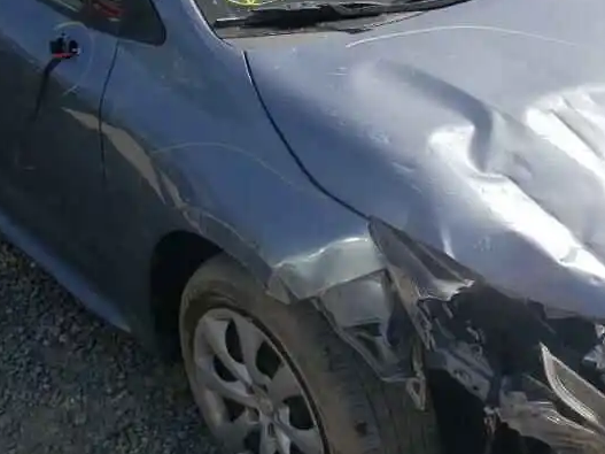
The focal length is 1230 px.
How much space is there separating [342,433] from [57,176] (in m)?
1.14

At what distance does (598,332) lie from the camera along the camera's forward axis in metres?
2.18

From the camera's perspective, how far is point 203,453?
10.5 ft

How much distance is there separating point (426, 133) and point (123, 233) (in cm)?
90

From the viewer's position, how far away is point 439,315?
228 centimetres

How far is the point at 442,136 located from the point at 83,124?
101 cm

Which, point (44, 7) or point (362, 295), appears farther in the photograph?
point (44, 7)

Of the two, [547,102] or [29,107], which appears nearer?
[547,102]

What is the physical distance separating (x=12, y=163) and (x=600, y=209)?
182 centimetres

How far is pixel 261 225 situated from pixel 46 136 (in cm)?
95

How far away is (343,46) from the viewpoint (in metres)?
2.73

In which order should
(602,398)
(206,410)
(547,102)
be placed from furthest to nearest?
(206,410) > (547,102) > (602,398)

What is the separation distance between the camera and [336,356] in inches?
99.6

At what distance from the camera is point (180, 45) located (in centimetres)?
280

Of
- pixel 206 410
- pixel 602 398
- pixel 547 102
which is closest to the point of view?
pixel 602 398

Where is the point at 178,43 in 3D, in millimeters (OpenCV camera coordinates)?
(-280, -418, 2811)

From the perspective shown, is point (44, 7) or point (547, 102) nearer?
point (547, 102)

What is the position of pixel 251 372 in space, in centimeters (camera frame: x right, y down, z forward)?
(-11, 33, 280)

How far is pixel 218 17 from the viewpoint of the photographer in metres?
2.81

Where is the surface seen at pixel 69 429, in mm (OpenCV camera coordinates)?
(-616, 536, 3339)

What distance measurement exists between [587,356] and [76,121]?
1.49 metres

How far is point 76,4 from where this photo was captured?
310 centimetres

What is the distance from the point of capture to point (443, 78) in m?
2.62
